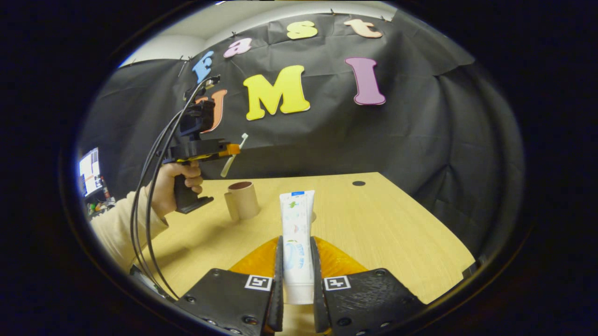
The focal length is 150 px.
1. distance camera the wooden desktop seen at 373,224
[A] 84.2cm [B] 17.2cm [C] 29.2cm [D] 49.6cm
C
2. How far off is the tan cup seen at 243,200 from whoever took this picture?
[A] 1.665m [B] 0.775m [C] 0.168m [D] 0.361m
D
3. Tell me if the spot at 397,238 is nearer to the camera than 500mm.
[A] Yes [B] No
A
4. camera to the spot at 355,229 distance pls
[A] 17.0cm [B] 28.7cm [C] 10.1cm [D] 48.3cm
B
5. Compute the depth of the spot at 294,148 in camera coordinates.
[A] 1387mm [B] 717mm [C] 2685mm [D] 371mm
B
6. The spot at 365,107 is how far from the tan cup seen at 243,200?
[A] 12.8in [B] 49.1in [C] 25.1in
C
